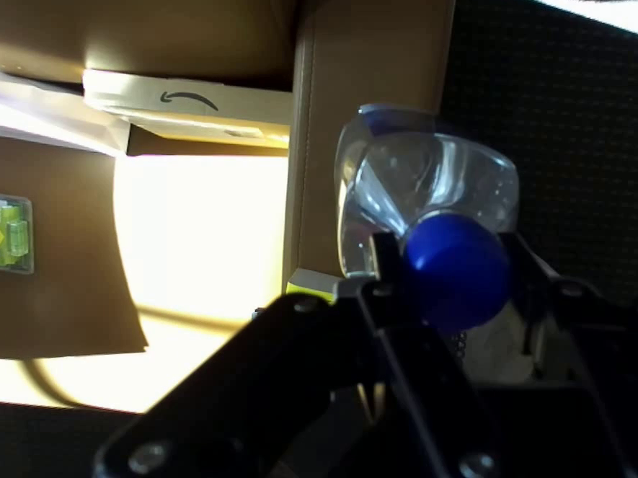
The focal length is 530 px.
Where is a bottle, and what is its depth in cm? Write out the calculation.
Location: (426, 184)
Edges: (338, 211), (514, 229)
Size in the image = √((514 − 338)² + (229 − 211)²) = 177 px
Actual size ≈ 6.2 cm
Distance = focal length × actual size ÷ size in the image = 530 × 6.2 ÷ 177 = 18.6 cm
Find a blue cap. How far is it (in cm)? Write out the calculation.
Location: (455, 259)
Edges: (438, 215), (475, 326)
Size in the image = √((475 − 438)² + (326 − 215)²) = 117 px
Actual size ≈ 3.3 cm
Distance = focal length × actual size ÷ size in the image = 530 × 3.3 ÷ 117 = 14.9 cm
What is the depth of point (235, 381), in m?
0.10
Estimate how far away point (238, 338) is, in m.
0.11
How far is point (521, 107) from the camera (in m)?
1.02
